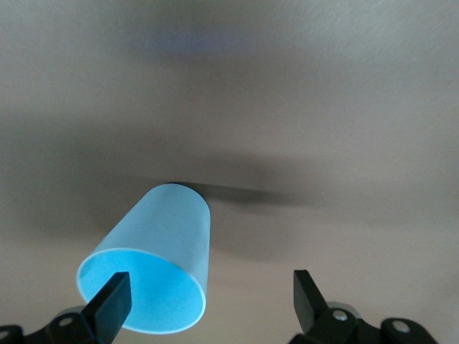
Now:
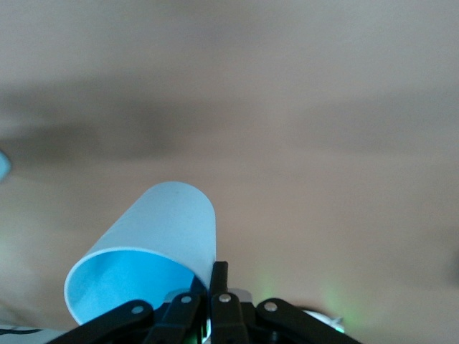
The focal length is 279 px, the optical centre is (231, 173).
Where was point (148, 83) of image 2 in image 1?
out of view
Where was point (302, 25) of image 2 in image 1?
[39, 124]
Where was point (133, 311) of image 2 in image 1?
on the gripper
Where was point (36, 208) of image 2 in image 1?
out of view
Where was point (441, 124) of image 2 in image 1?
[235, 258]
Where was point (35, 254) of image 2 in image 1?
out of view
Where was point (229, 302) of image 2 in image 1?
on the gripper
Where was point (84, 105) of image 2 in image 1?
out of view
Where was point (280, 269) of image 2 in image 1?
out of view
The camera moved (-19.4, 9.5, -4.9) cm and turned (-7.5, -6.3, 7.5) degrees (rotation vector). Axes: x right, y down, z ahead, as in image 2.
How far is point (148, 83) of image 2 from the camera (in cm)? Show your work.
Match in image 1: out of view, so can't triangulate
Depth by eye ≈ 32.0 cm
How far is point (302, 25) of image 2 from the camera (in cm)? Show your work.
Match in image 1: (39, 124)
Lens distortion: small
Without the rotation = (39, 124) rotated by (7.5, 6.3, -7.5) degrees = (70, 113)
Disparity in x = 70 - 302 = -232 px
Pixels from centre = 70 - 231 = -161 px
Depth = (focal length × move right - pixels from centre × move ahead) / disparity = (279 × (-19.4) - (-161) × (-4.9)) / (-232) = (-5412.6 - 788.9) / (-232) = -6201.5 / (-232) = 26.7 cm
